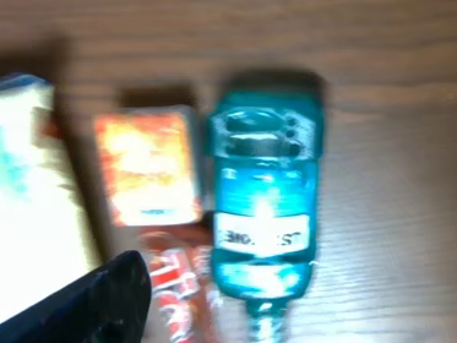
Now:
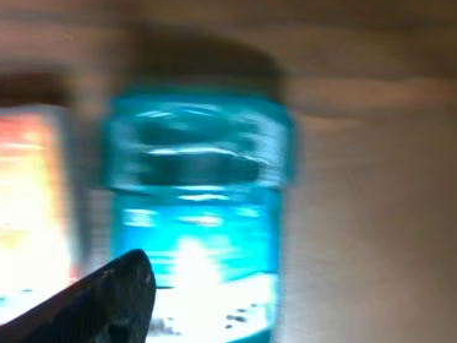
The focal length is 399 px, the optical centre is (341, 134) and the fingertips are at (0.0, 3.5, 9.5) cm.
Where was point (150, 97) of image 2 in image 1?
[234, 103]
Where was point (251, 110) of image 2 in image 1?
[294, 112]
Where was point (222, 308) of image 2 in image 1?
[276, 233]
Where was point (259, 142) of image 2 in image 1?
[298, 132]
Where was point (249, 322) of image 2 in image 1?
[293, 244]
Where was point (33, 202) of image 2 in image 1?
[176, 161]
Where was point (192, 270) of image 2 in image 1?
[259, 207]
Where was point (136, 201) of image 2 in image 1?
[229, 164]
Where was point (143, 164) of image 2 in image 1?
[231, 143]
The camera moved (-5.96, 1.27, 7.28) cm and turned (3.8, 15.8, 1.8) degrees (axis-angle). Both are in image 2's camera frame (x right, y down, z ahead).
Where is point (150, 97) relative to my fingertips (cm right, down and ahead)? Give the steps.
Same point in image 1: (234, 103)
Lens distortion: small
Corrected for the turn = (234, 103) rotated by (-3.8, -15.8, -1.8) degrees = (103, 133)
Shift in x = 103 - 150 = -47 px
Pixels from centre = 103 - 341 = -238 px
Depth = (focal length · move right - pixels from centre · move ahead) / shift = (399 · (-5.96) - (-238) · 7.28) / (-47) = (-2378.04 - (-1732.64)) / (-47) = -645.4 / (-47) = 13.7 cm
Right of the camera = (x - centre x) · depth / focal length = (150 - 341) · 13.7 / 399 = -6.6 cm
Down from the camera = (y - centre y) · depth / focal length = (97 - 134) · 13.7 / 399 = -1.3 cm
Offset = (right, down, depth) - fingertips = (-6.6, -1.3, 13.7) - (0.0, 3.5, 9.5) = (-6.6, -4.8, 4.2) cm
Between the fingers? no
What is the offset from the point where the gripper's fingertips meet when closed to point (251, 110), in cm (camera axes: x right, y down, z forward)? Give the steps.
Same point in image 1: (294, 112)
Lens distortion: small
Corrected for the turn = (294, 112) rotated by (-3.8, -15.8, -1.8) degrees = (175, 141)
Shift in x = 175 - 251 = -76 px
Pixels from centre = 175 - 341 = -166 px
Depth = (focal length · move right - pixels from centre · move ahead) / shift = (399 · (-5.96) - (-166) · 7.28) / (-76) = (-2378.04 - (-1208.48)) / (-76) = -1169.56 / (-76) = 15.4 cm
Right of the camera = (x - centre x) · depth / focal length = (251 - 341) · 15.4 / 399 = -3.5 cm
Down from the camera = (y - centre y) · depth / focal length = (110 - 134) · 15.4 / 399 = -0.9 cm
Offset = (right, down, depth) - fingertips = (-3.5, -0.9, 15.4) - (0.0, 3.5, 9.5) = (-3.5, -4.4, 5.9) cm
Between the fingers? no
